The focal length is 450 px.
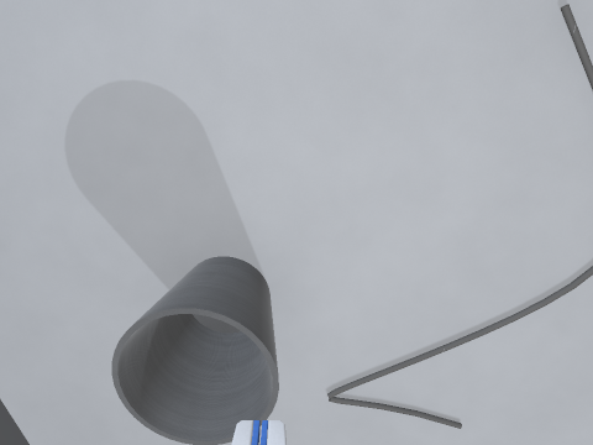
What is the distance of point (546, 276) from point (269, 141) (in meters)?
0.183

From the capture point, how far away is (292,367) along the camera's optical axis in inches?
11.99

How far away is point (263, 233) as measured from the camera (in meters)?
0.271

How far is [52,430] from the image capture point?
33.5cm

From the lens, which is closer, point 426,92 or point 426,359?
point 426,92

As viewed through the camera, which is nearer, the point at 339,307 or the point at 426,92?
the point at 426,92

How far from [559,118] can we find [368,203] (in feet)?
0.355

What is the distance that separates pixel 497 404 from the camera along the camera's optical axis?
1.009ft

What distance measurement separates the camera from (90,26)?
9.21 inches

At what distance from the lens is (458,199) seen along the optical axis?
0.258 meters

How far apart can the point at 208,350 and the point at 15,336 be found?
0.140 metres

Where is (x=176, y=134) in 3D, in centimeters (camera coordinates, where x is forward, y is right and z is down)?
(25.2, -6.7, -4.9)

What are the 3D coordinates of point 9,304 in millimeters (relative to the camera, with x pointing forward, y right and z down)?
(297, -190, 54)

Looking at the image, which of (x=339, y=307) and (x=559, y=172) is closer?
(x=559, y=172)

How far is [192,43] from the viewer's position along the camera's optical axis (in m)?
0.235

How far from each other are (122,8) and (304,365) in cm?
23.7

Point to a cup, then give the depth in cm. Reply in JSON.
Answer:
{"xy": [201, 355], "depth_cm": 27.3}

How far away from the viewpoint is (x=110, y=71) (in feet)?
0.792
